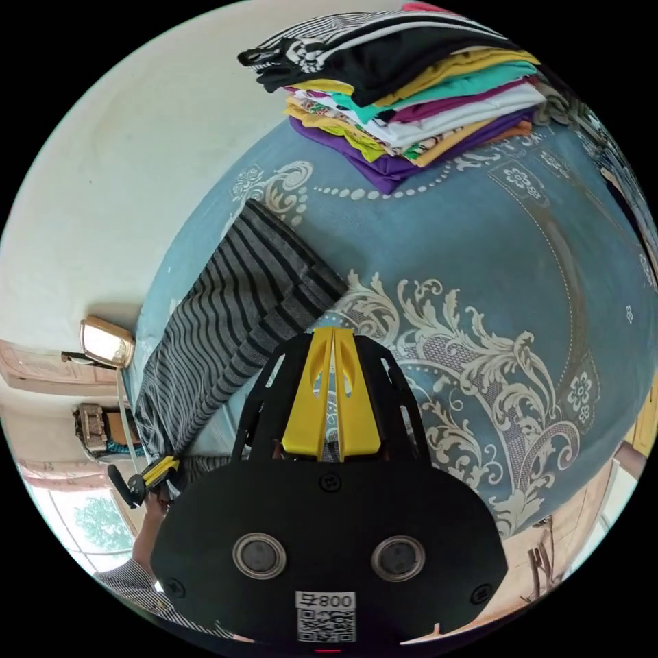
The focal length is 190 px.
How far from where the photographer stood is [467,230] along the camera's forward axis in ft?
0.54

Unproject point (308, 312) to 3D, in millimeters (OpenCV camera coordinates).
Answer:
(-28, -26, 217)

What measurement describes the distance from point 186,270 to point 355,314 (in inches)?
20.45

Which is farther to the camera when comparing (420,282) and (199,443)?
(199,443)

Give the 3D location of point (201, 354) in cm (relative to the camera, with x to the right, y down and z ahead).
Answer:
(-26.5, 3.9, 33.4)

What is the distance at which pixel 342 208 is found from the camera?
23.8 centimetres

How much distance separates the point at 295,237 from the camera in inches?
9.67

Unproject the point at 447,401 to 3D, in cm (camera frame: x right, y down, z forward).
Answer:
(11.3, 6.6, 16.3)

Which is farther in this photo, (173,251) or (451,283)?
(173,251)

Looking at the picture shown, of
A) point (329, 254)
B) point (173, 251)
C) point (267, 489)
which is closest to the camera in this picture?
point (267, 489)

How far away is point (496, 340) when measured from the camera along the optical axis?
148 mm

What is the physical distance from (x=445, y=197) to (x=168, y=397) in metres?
0.76

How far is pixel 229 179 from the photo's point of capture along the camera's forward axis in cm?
41.2

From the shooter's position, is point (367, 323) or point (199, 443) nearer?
point (367, 323)

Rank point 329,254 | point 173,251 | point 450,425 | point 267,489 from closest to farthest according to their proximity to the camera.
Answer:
point 267,489
point 450,425
point 329,254
point 173,251

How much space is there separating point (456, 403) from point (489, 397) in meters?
0.04

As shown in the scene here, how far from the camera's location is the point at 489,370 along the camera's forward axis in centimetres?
14.8

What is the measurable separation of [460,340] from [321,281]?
0.16 metres

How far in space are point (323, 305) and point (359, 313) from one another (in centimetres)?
4.2

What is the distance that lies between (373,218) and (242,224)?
245mm

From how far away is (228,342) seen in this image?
28.2 centimetres

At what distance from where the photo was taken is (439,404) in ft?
0.55

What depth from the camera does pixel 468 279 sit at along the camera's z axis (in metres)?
0.16
